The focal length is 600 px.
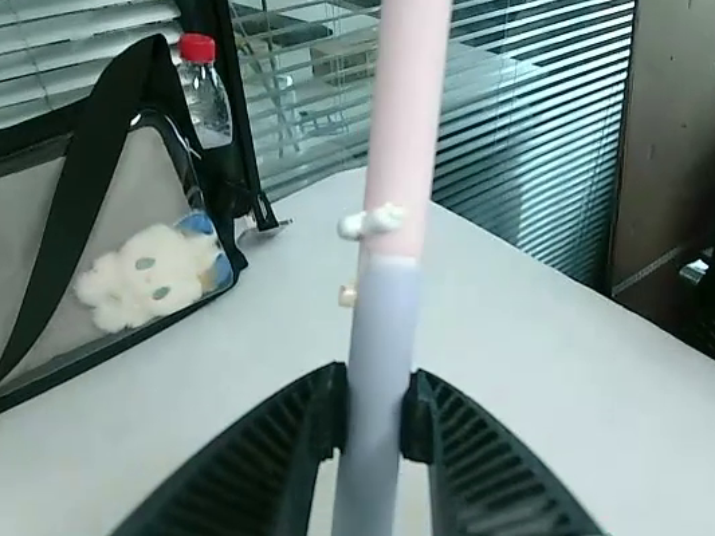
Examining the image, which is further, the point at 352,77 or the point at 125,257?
the point at 352,77

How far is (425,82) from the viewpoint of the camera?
12.4cm

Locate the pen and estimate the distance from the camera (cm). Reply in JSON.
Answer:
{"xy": [407, 125], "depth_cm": 12.5}

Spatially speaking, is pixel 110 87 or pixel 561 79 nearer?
pixel 110 87

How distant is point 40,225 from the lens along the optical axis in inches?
20.64

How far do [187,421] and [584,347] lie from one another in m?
0.357

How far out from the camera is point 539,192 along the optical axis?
1166mm

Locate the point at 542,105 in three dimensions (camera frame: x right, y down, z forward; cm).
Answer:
(33.0, -29.1, 107.1)

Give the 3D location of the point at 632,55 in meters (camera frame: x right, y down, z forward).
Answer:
(0.487, -0.376, 1.058)

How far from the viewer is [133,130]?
55.9cm

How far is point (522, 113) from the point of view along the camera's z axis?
105.6cm

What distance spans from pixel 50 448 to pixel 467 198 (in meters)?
0.775

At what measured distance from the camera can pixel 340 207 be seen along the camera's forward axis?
0.774 meters

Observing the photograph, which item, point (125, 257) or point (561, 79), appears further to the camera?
point (561, 79)

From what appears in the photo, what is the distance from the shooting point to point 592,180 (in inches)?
48.27

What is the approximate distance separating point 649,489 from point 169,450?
370 millimetres

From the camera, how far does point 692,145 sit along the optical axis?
4.064 ft

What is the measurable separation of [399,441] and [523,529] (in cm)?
5.1
